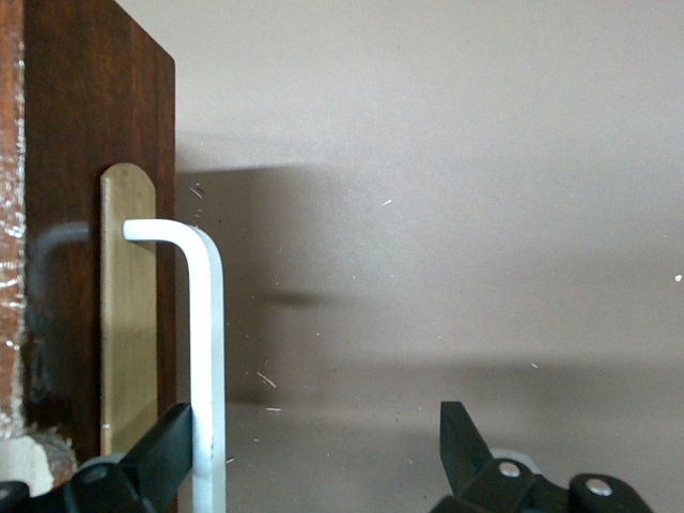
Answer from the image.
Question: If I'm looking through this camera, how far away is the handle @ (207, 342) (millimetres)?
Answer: 136 millimetres.

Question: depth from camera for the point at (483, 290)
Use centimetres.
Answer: 27.2 centimetres.

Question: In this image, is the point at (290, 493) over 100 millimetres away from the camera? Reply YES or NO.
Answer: YES.

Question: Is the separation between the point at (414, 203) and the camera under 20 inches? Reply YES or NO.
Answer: YES.

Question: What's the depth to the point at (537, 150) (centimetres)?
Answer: 26.8 centimetres.

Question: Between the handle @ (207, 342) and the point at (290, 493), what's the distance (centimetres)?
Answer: 20.7 centimetres.

